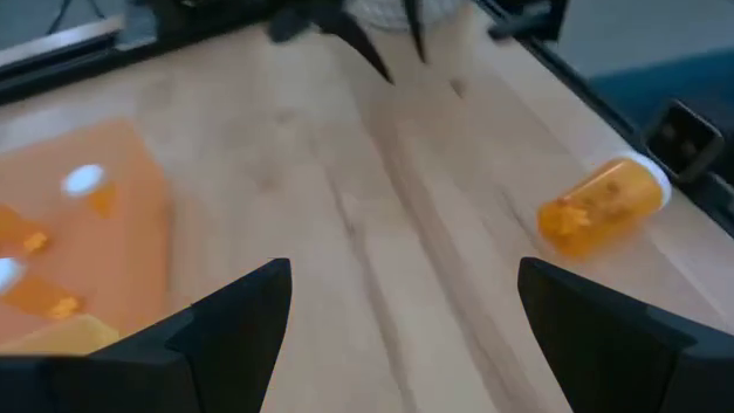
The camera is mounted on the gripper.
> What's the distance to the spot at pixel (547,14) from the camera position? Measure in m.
0.621 m
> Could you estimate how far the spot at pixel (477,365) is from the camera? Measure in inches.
8.5 in
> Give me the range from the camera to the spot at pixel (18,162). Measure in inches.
12.4 in
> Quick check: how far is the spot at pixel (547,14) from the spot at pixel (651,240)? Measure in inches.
20.6 in
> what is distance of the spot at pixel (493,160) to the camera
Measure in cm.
30.4 cm
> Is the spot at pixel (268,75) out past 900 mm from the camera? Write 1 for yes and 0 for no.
0
